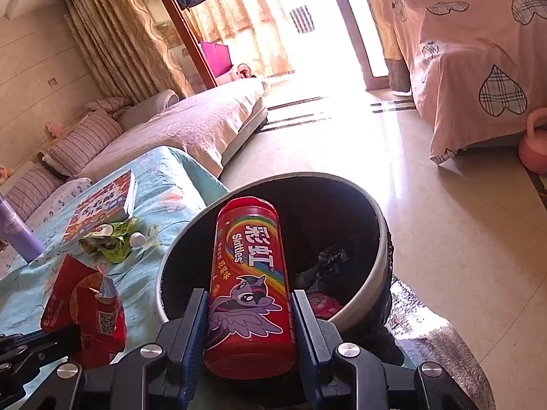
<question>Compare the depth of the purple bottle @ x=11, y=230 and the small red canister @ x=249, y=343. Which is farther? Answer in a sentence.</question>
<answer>From the camera's viewpoint, the farther of the purple bottle @ x=11, y=230 and the small red canister @ x=249, y=343 is the purple bottle.</answer>
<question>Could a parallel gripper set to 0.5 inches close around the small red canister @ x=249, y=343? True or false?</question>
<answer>False</answer>
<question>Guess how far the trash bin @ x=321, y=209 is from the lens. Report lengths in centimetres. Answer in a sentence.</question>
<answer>The depth of the trash bin @ x=321, y=209 is 29.6 centimetres.</answer>
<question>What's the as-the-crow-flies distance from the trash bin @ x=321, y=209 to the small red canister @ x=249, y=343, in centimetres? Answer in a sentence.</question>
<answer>distance from the trash bin @ x=321, y=209 to the small red canister @ x=249, y=343 is roughly 22.7 centimetres</answer>
